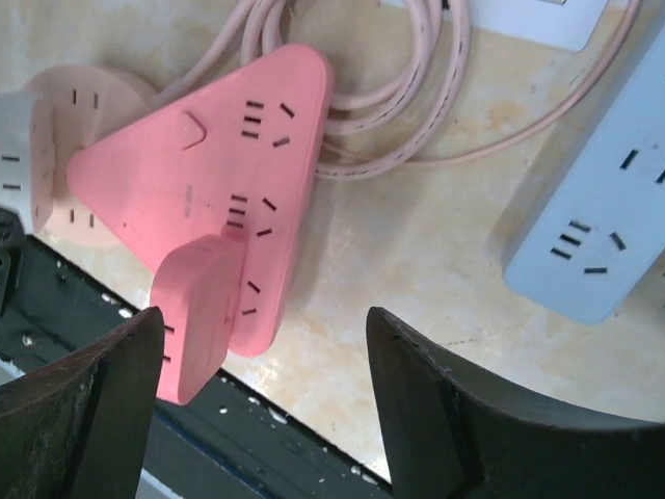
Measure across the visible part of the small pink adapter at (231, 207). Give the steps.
Real size ~ 10.8 cm
Edges: (178, 101), (283, 309)
Size in the image = sqrt((283 - 178)**2 + (309 - 101)**2) = 233 px
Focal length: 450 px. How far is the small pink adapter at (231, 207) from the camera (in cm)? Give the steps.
Distance from the camera = focal length * real size / size in the image = 450 * 10.8 / 233 = 20.9 cm
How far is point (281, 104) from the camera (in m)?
0.19
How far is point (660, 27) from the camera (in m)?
0.15
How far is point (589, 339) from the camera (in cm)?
21.0
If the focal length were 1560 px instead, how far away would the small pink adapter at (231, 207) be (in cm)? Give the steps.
Distance from the camera = focal length * real size / size in the image = 1560 * 10.8 / 233 = 72.3 cm
